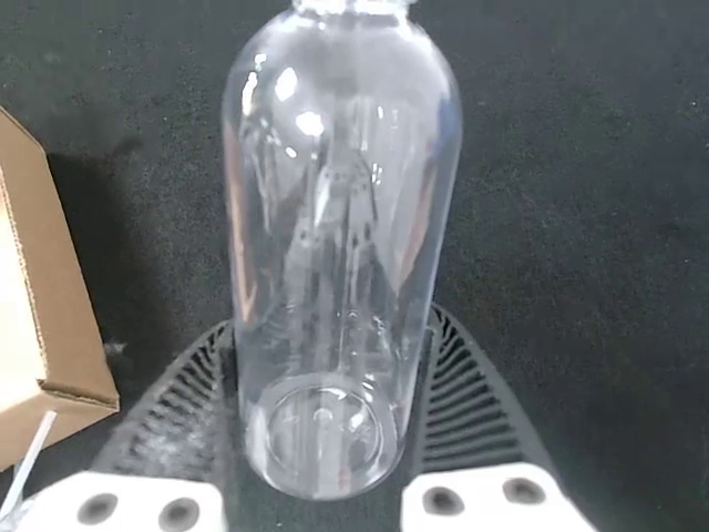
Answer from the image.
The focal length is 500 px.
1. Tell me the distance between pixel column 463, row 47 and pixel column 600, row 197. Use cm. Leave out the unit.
11.4
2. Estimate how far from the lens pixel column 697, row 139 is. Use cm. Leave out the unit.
24.1
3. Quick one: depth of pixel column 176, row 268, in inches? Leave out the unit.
9.7
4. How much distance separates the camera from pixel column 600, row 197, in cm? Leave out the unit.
23.8
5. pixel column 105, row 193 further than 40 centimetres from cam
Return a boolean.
False
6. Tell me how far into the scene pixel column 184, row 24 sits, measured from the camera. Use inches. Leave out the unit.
12.2
